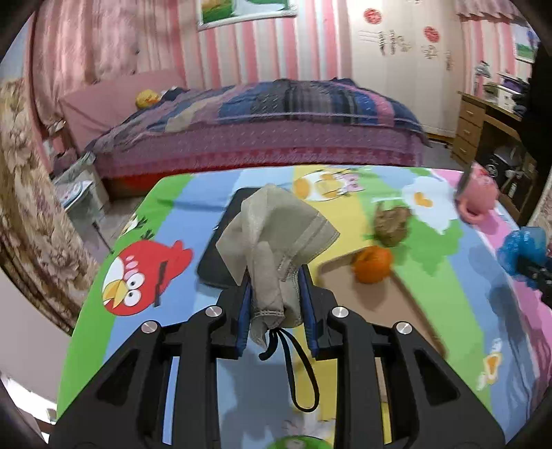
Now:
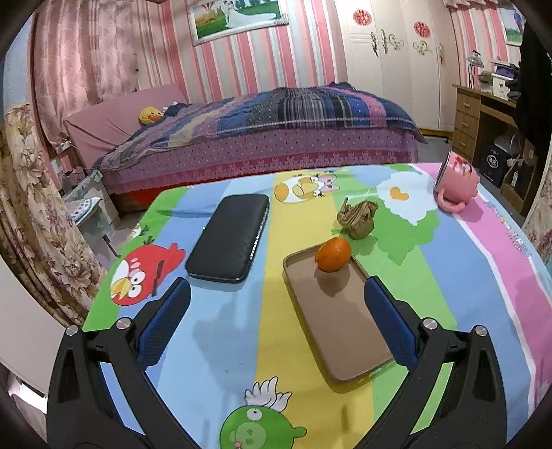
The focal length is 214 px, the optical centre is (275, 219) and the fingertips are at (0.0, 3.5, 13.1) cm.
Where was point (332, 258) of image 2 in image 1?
[376, 270]
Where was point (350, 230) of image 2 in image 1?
[385, 237]
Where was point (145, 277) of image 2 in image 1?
[144, 281]
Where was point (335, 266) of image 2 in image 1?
[376, 279]
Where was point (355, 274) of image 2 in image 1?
[394, 287]
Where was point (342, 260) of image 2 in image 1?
[385, 272]
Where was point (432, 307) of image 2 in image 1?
[463, 322]
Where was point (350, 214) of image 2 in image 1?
[387, 221]
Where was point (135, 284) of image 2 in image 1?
[132, 289]
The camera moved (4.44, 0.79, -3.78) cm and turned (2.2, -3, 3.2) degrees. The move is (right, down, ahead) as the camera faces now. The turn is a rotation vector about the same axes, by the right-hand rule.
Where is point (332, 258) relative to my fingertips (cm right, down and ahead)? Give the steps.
Match in image 1: (376, 270)
Lens distortion: too large to triangulate
Estimated depth ≈ 20.3 cm
Right of the camera ≈ 5.6 cm
Down from the camera ≈ 3.8 cm
Offset = (right, down, depth) − fingertips = (5.6, 3.8, 20.3) − (0.0, 3.5, 13.1) = (5.6, 0.3, 7.2) cm
Between the fingers? no
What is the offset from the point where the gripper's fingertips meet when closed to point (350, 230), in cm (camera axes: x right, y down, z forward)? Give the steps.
Match in image 1: (385, 237)
Lens distortion: too large to triangulate
Estimated depth ≈ 24.4 cm
Right of the camera ≈ 8.9 cm
Down from the camera ≈ 1.3 cm
Offset = (right, down, depth) − fingertips = (8.9, 1.3, 24.4) − (0.0, 3.5, 13.1) = (8.9, -2.2, 11.3) cm
Between the fingers? no
